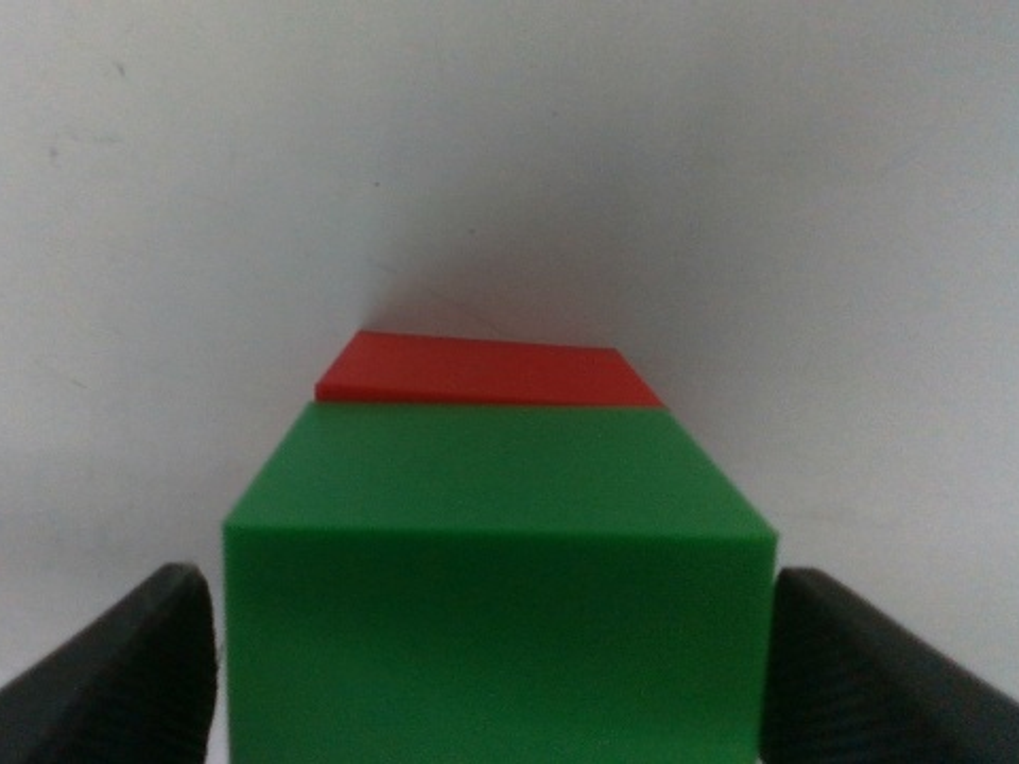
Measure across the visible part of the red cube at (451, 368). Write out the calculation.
Physical size: about 5.3 cm
Edges: (332, 366), (636, 373)
Size in the image = sqrt((636 - 332)^2 + (373 - 366)^2) = 304 px
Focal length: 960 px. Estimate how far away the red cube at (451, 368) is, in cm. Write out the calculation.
Distance = focal length * physical size / size in the image = 960 * 5.3 / 304 = 16.7 cm
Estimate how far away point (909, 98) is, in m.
0.17
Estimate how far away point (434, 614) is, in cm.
10.2
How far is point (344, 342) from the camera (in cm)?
18.5
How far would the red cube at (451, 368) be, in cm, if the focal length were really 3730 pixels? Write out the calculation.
Distance = focal length * physical size / size in the image = 3730 * 5.3 / 304 = 65.0 cm
